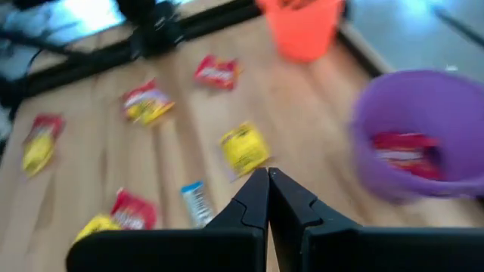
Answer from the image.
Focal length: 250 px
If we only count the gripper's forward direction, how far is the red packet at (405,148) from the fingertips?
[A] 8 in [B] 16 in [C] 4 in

A

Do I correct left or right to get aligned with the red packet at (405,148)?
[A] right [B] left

A

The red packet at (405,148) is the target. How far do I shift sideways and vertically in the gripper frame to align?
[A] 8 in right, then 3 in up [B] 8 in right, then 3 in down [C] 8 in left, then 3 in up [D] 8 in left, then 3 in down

B

